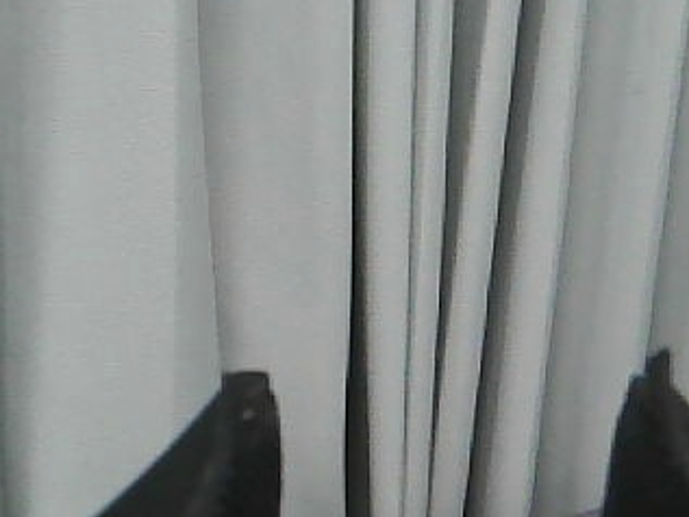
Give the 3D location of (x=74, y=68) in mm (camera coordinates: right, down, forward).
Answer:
(-147, -105, 598)

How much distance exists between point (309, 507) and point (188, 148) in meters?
0.30

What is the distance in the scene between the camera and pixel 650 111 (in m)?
0.86

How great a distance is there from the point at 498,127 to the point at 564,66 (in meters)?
0.07

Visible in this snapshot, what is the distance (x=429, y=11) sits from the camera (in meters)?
0.72

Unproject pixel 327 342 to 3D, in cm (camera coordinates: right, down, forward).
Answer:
(-1.2, 5.8, 76.5)

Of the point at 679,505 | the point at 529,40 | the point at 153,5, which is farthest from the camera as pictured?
the point at 529,40

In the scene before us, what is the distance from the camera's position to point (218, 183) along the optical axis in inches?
27.79

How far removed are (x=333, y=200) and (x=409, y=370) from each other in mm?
147

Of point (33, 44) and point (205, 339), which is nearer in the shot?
point (33, 44)

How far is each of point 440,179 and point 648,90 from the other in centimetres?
22.2

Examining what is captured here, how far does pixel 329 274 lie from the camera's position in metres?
0.75

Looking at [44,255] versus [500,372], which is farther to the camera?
[500,372]

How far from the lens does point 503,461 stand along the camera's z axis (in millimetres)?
873

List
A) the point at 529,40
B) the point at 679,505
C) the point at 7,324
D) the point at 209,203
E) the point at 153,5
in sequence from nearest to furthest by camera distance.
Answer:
the point at 679,505 → the point at 153,5 → the point at 7,324 → the point at 209,203 → the point at 529,40

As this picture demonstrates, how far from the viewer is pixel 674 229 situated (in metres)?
0.93

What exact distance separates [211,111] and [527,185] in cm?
25.8

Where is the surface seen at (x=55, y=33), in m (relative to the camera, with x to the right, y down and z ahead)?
(-0.156, -0.123, 0.593)

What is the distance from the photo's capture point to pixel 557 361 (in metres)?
0.90

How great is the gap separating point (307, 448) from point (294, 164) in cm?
20.8

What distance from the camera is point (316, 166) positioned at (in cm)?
72.0

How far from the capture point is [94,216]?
624mm

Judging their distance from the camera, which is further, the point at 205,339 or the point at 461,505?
the point at 461,505
